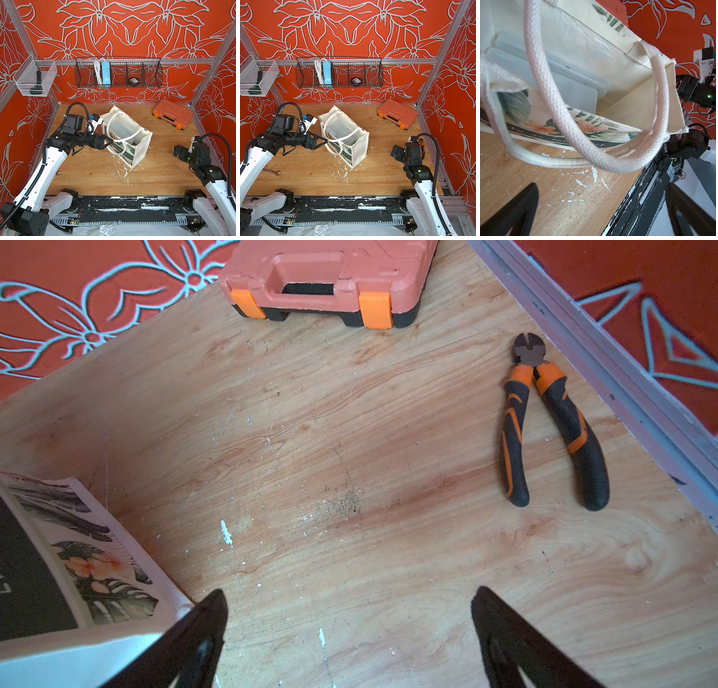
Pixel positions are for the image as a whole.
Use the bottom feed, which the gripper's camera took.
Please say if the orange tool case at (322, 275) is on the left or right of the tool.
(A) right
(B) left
B
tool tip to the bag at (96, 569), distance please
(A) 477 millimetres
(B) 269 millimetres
B
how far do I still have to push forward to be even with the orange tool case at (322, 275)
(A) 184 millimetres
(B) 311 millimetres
B
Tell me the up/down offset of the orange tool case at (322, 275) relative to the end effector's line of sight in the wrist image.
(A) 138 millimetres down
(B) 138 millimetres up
B
